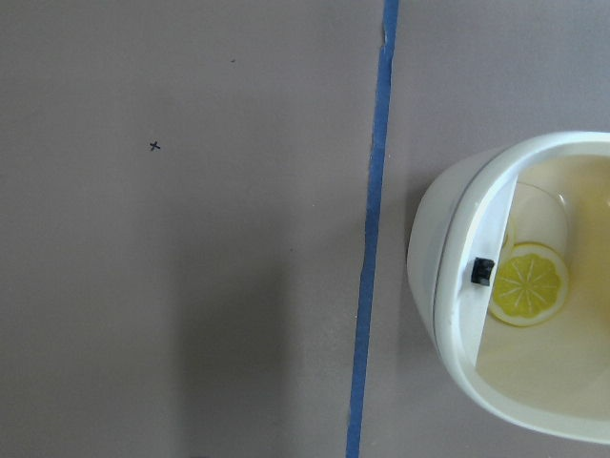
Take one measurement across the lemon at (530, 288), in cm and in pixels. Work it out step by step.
Real size ≈ 6.0 cm
Edge pixels: (521, 326), (541, 245)
Apparent size = √((541 − 521)² + (326 − 245)²) = 83 px
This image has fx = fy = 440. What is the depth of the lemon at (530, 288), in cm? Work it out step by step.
Depth = focal length × real size ÷ apparent size = 440 × 6.0 ÷ 83 = 31.8 cm
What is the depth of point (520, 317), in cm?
31.9
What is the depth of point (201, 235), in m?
0.338
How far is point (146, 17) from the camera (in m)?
0.323
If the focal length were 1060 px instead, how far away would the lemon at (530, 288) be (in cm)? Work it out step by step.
Depth = focal length × real size ÷ apparent size = 1060 × 6.0 ÷ 83 = 76.6 cm
